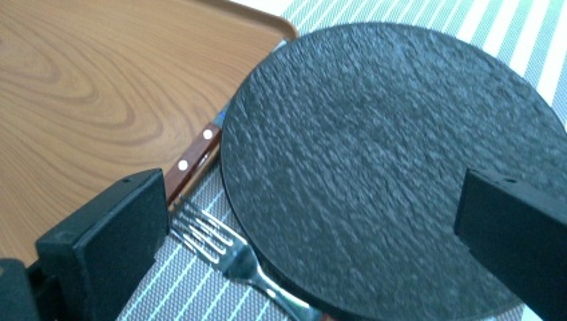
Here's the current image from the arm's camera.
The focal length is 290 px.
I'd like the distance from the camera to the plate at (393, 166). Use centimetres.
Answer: ~17.6 cm
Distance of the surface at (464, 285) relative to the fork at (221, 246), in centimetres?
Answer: ~13.1 cm
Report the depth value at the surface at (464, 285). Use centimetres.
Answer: ~14.1 cm
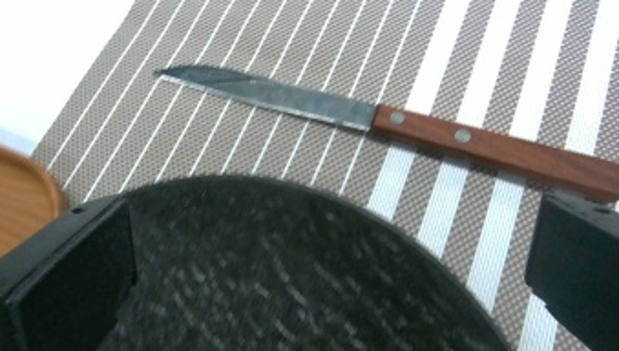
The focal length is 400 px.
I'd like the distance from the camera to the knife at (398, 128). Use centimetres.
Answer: ~16.5 cm
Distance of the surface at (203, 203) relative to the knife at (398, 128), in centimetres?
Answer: ~8.4 cm
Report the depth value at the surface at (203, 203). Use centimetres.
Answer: ~14.3 cm
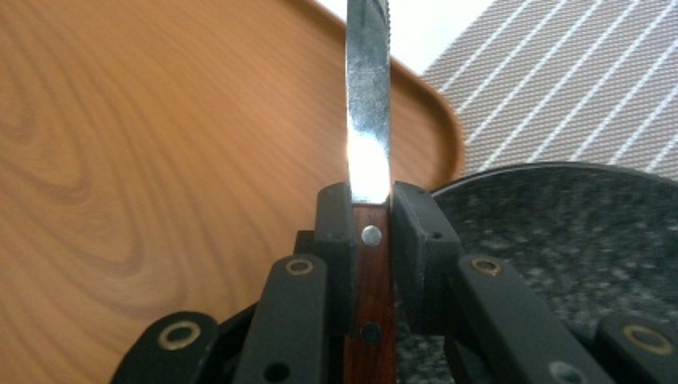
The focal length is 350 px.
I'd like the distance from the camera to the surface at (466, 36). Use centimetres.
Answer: ~16.9 cm
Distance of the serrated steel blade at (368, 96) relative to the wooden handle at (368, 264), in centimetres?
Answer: ~4.6 cm
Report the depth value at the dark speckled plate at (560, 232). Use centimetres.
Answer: ~12.5 cm
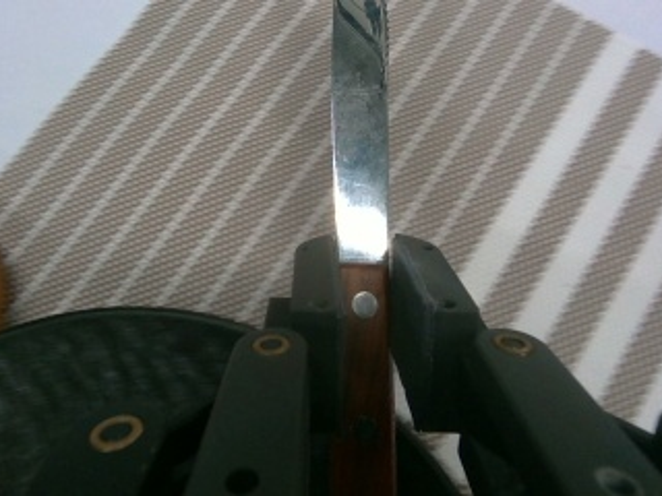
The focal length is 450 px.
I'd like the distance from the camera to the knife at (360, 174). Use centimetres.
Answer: ~9.6 cm
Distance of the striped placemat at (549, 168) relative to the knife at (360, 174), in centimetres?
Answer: ~9.3 cm
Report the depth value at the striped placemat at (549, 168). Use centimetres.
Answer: ~15.7 cm
